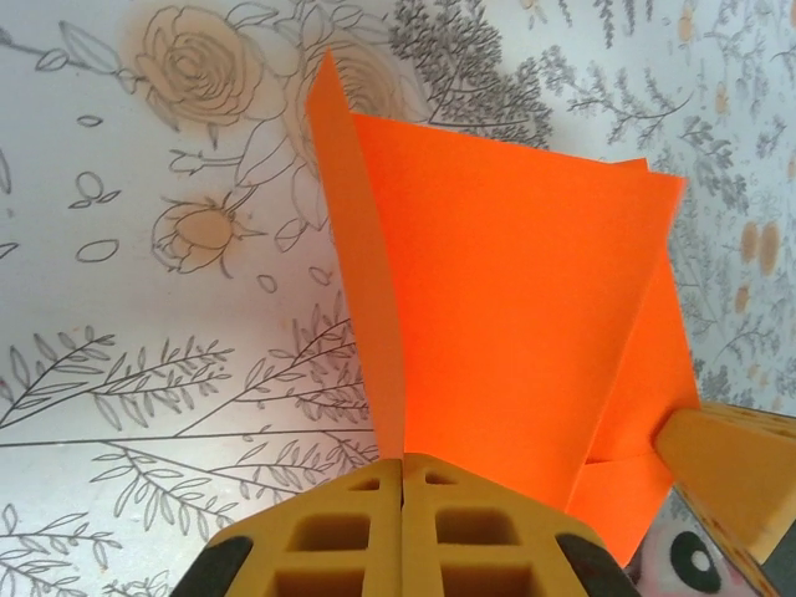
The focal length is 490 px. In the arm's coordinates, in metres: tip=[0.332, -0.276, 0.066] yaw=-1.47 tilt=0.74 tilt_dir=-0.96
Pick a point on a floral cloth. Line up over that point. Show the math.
Floral cloth: pixel (180, 384)
Where the gripper would land: (280, 409)
Gap right in the picture ≈ -0.026 m
Gap up in the picture ≈ 0.012 m
Picture right, in the arm's axes = (cos(yaw), sin(yaw)) = (cos(-1.47), sin(-1.47)) = (0.101, -0.995)
Picture up, in the arm's axes = (-sin(yaw), cos(yaw)) = (0.995, 0.101)
Move = gap right × picture right + gap up × picture up = -0.026 × (0.101, -0.995) + 0.012 × (0.995, 0.101) = (0.009, 0.027) m
Target = tip + move = (0.332, -0.276) + (0.009, 0.027) = (0.341, -0.249) m
Length of the move = √(0.009² + 0.027²) = 0.028 m
Lined up before the move (within 0.02 m)? 0.028 ≥ 0.02, so no
